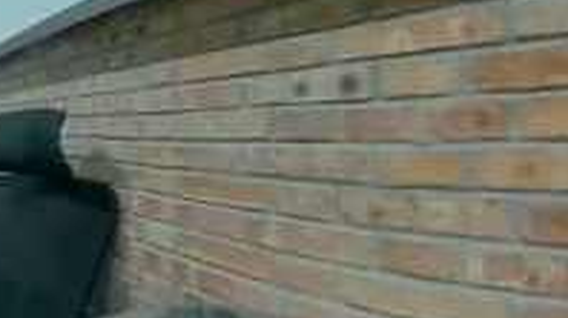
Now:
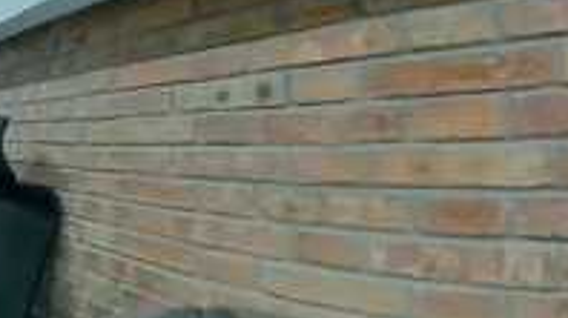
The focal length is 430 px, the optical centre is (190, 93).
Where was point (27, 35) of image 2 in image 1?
[84, 26]
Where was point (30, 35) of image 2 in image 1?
[87, 26]
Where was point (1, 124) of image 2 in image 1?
[57, 118]
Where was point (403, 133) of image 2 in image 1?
[506, 130]
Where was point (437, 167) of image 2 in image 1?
[544, 169]
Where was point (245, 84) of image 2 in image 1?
[326, 76]
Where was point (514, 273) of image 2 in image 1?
out of view
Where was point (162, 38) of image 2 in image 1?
[231, 27]
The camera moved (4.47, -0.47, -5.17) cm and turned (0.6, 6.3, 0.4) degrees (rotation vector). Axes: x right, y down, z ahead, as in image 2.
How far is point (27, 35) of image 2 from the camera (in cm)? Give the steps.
In image 1: (84, 26)
Lens distortion: too large to triangulate
Estimated depth ≈ 128.6 cm
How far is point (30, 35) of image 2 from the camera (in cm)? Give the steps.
In image 1: (87, 26)
Lens distortion: too large to triangulate
Estimated depth ≈ 126.9 cm
